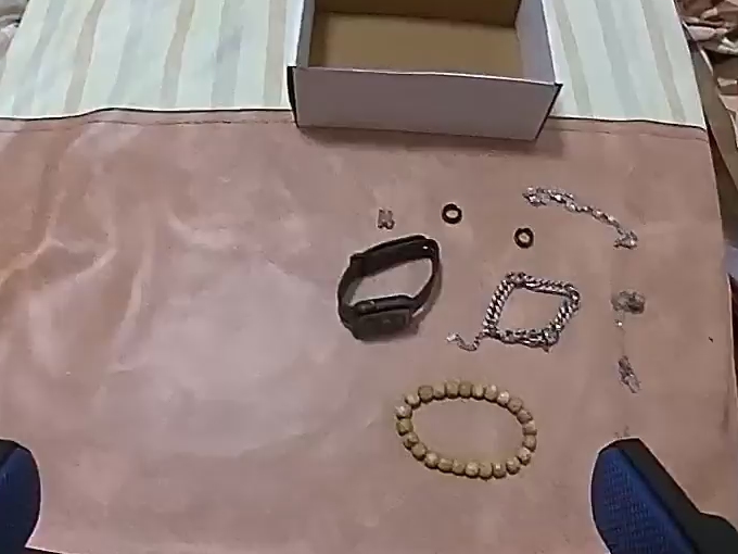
> Return the name of the smaller real object: the black smartwatch near [372, 317] or the pink suede-like cloth near [131, 317].
The black smartwatch.
> relative to the black smartwatch near [372, 317], is the striped cloth near [137, 19] left or right in the picture?
Left.
> To get the striped cloth near [137, 19] over to the cardboard box near [415, 42], would it have to go right or left in the image?
Right.
